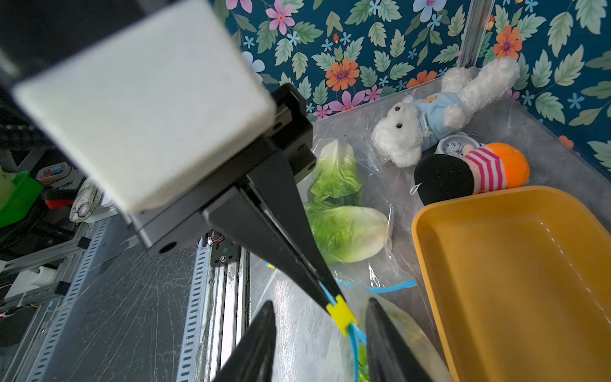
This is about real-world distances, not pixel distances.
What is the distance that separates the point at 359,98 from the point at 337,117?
0.293 feet

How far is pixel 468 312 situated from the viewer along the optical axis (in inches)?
13.68

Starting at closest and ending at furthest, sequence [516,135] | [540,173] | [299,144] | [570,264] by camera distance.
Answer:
[299,144], [570,264], [540,173], [516,135]

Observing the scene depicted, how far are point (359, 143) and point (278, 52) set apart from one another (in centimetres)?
31.1

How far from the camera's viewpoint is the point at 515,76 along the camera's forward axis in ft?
1.343

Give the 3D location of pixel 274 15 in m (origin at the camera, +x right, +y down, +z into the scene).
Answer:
(-0.074, -0.391, 0.522)

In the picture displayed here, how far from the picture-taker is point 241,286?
1.591 ft

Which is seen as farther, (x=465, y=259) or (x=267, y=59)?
(x=267, y=59)

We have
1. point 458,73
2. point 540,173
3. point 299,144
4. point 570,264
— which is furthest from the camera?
point 458,73

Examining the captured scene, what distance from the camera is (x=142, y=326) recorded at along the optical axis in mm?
506

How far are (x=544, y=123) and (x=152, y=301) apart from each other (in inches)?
37.66

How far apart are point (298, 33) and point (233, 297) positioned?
0.601m

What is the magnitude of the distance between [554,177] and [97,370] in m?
0.990

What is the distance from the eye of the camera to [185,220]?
0.342 feet

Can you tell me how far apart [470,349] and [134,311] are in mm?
671

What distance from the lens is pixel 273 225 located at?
0.112 metres

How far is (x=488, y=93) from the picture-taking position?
428 millimetres

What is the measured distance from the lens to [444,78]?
541 mm

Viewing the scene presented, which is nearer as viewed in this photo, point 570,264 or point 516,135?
point 570,264

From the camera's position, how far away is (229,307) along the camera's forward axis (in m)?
0.469

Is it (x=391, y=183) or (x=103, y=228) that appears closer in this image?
(x=391, y=183)

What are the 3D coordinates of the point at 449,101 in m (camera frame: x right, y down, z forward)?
(0.304, -0.177, 0.455)

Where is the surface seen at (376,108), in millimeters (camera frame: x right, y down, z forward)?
(210, -228, 647)
